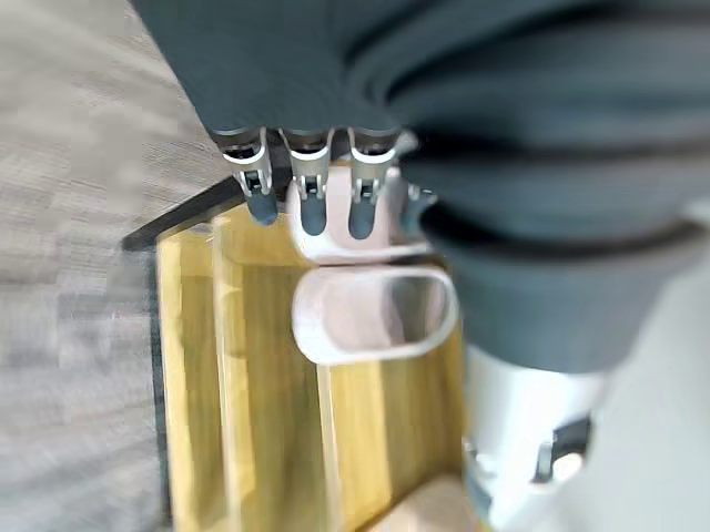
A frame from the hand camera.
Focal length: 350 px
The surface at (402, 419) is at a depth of 39.9 centimetres.
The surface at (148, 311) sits 61.1 centimetres from the camera.
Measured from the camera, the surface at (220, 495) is 57.5 centimetres away.
